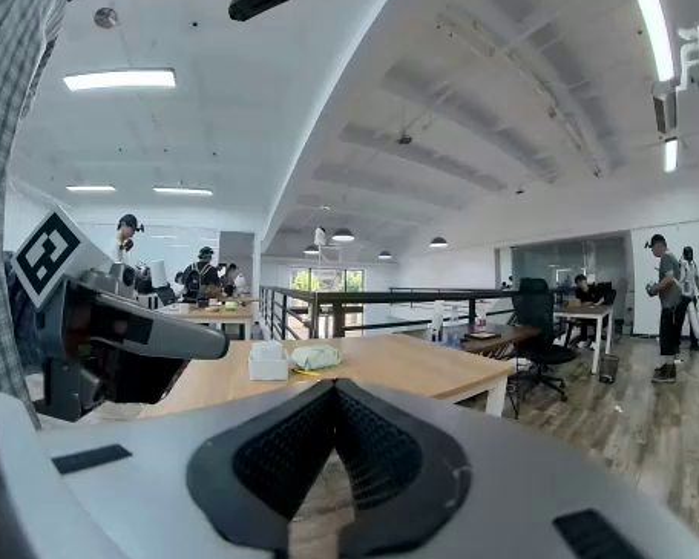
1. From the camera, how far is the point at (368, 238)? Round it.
22 feet.
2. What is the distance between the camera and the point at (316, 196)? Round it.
19 feet.
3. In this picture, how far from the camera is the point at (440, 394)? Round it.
2 feet.
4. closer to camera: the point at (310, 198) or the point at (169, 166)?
The point at (169, 166).
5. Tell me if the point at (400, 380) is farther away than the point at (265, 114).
No.
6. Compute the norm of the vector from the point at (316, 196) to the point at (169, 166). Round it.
12 feet.
